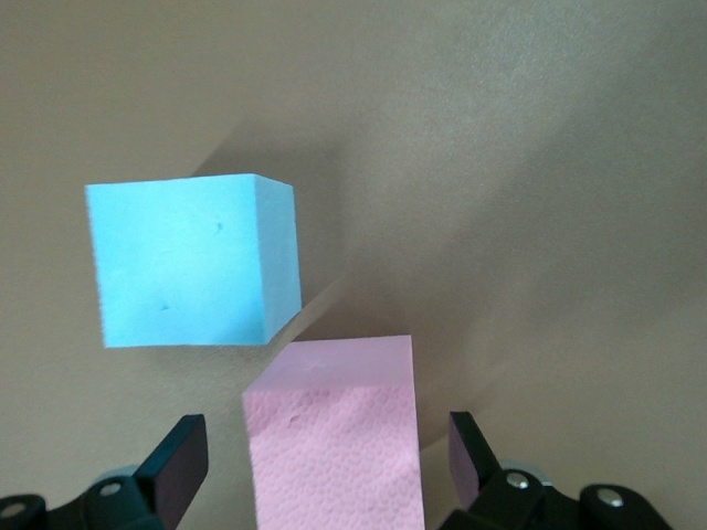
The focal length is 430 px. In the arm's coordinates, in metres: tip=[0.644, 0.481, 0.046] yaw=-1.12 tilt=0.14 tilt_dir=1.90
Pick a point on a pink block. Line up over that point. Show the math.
Pink block: pixel (338, 435)
Going straight down, the gripper lands at: (327, 422)
Gap right in the image ~ 0.007 m
Gap up in the image ~ 0.003 m
Image right, in the arm's axes = (cos(yaw), sin(yaw)) = (cos(-1.12), sin(-1.12)) = (0.436, -0.900)
Image up, in the arm's axes = (-sin(yaw), cos(yaw)) = (0.900, 0.436)
Move = gap right * image right + gap up * image up = 0.007 * (0.436, -0.900) + 0.003 * (0.900, 0.436) = (0.006, -0.005) m
Target = tip + move = (0.644, 0.481) + (0.006, -0.005) = (0.650, 0.476) m
Distance to move = sqrt(0.006**2 + (-0.005)**2) = 0.008 m
Lined up before the move (within 0.02 m)? 0.008 < 0.02, so yes
